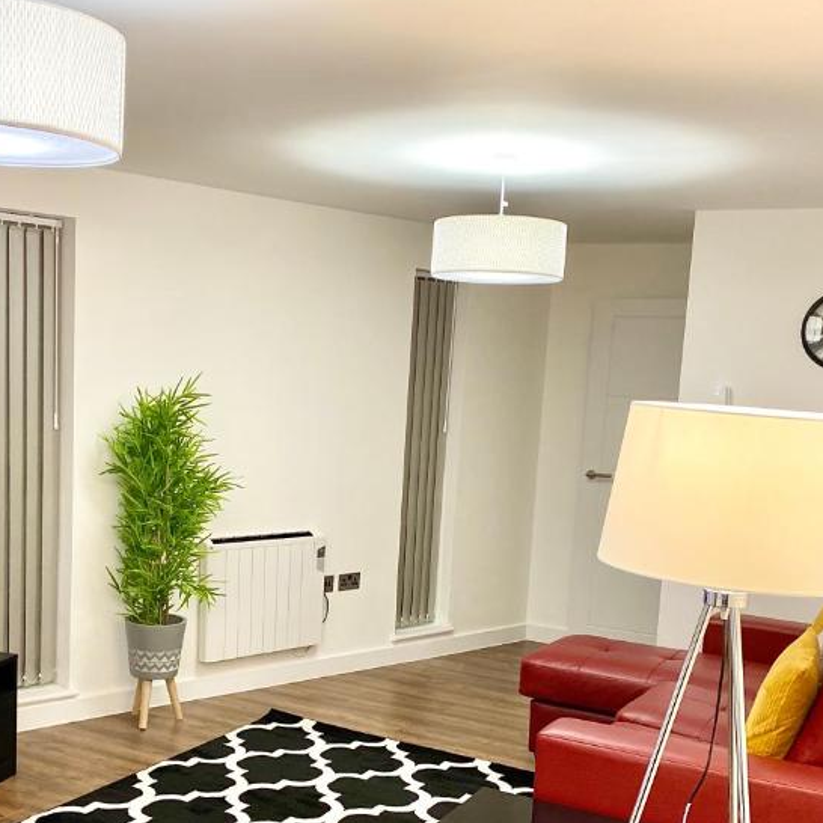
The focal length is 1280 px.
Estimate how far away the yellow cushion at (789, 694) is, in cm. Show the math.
Opposite edges: (814, 633), (756, 757)
Physical size ≈ 36.3 cm
Apparent size = √((814 - 756)² + (757 - 633)²) = 137 px
Depth = focal length · physical size / apparent size = 1280 · 36.3 / 137 = 339.2 cm
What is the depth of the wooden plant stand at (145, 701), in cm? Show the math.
Opposite edges: (143, 679), (143, 731)
Physical size ≈ 24.0 cm
Apparent size = 731 - 679 = 52 px
Depth = focal length · physical size / apparent size = 1280 · 24.0 / 52 = 590.8 cm
